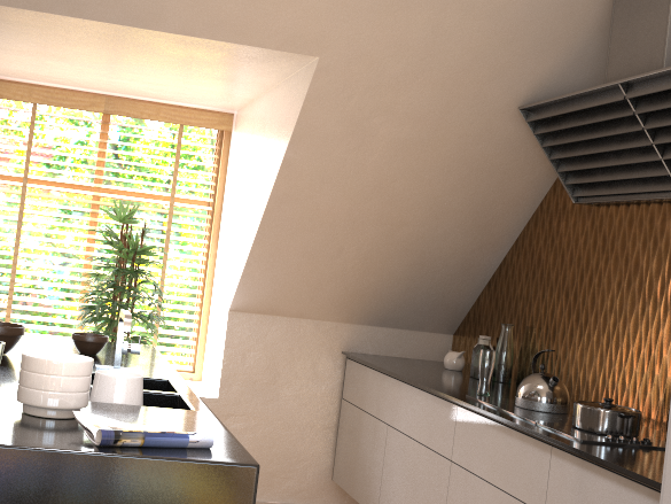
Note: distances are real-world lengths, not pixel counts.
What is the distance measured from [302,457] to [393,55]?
2358 millimetres

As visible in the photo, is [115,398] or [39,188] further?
[39,188]

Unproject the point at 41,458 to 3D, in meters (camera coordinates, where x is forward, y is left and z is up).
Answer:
(2.14, 0.63, -0.44)

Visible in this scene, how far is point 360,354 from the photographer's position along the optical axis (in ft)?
17.8

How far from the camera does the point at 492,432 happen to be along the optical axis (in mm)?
3662

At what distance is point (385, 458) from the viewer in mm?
4678

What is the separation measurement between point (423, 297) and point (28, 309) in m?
2.17

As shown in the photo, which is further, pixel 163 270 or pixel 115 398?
pixel 163 270

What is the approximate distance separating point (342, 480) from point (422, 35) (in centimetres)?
241

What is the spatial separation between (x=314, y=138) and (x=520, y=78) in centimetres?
89

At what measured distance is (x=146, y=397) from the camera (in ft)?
10.4

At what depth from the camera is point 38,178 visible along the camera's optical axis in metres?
5.55

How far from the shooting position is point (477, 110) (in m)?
4.33

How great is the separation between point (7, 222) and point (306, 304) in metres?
1.79

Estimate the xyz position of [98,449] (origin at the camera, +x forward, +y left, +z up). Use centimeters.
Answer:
(220, 52, -43)

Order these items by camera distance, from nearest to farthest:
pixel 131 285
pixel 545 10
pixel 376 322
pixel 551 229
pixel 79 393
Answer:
1. pixel 79 393
2. pixel 545 10
3. pixel 551 229
4. pixel 131 285
5. pixel 376 322

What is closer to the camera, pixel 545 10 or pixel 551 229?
pixel 545 10

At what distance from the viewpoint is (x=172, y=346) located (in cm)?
590

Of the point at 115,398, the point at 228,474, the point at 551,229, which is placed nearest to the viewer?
the point at 228,474

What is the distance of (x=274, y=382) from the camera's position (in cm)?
538

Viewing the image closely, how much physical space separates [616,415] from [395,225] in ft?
5.72

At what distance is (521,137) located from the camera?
176 inches

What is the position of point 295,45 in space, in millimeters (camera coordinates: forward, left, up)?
(3966, 158, 810)
